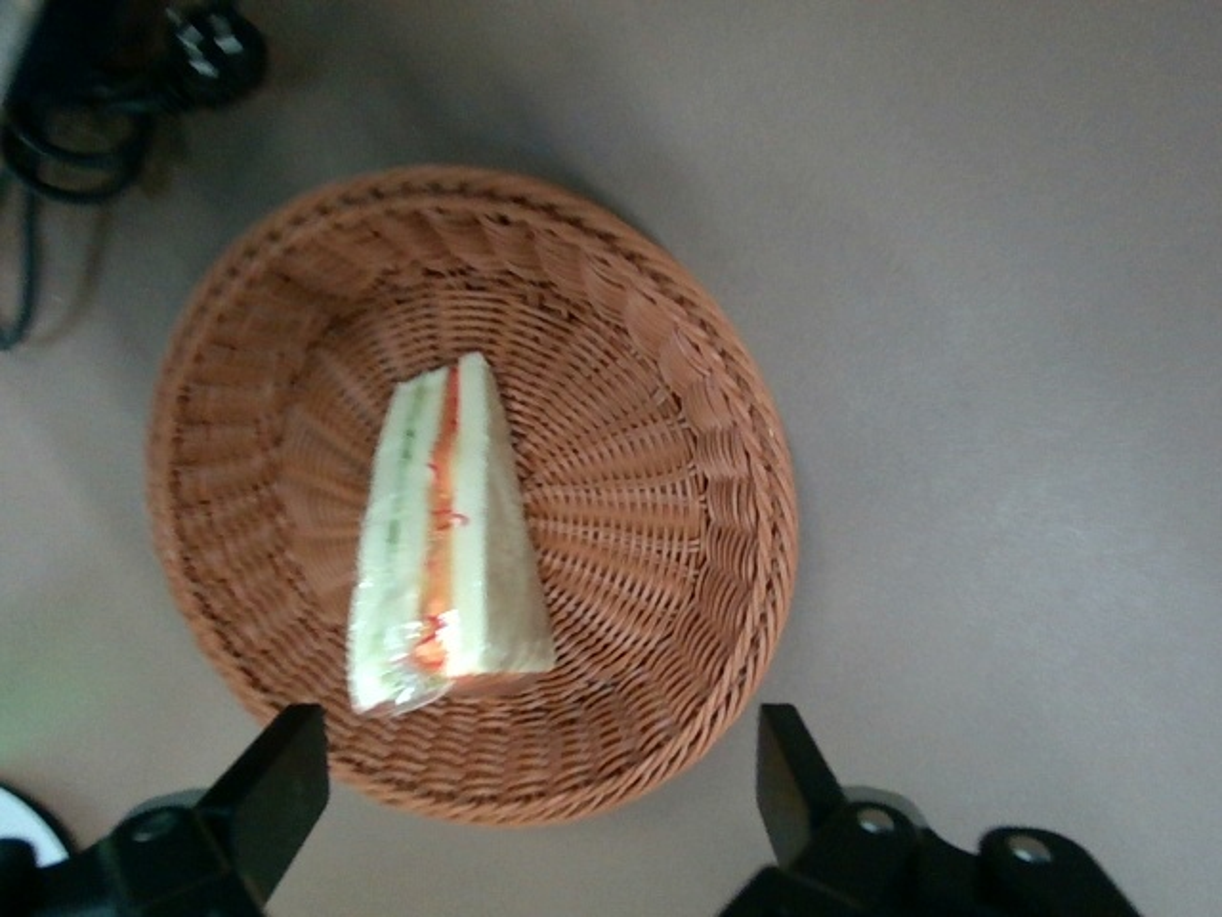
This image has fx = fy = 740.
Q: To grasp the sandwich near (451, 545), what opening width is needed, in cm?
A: Approximately 7.2 cm.
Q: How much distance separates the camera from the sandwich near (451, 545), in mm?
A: Approximately 266 mm.
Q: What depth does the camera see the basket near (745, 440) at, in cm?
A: Approximately 27.8 cm.
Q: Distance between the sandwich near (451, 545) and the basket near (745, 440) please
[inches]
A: Approximately 4.5 in.
